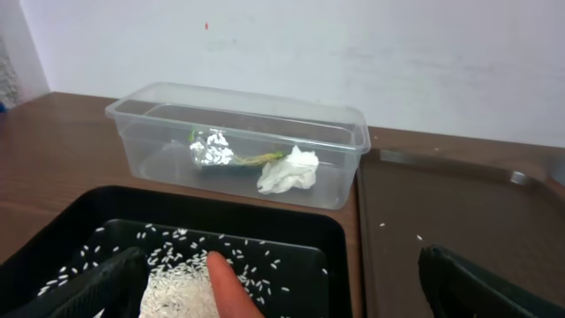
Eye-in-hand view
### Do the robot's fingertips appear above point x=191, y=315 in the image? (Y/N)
Y

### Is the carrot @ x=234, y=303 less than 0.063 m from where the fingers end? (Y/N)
N

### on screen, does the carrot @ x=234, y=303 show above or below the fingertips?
below

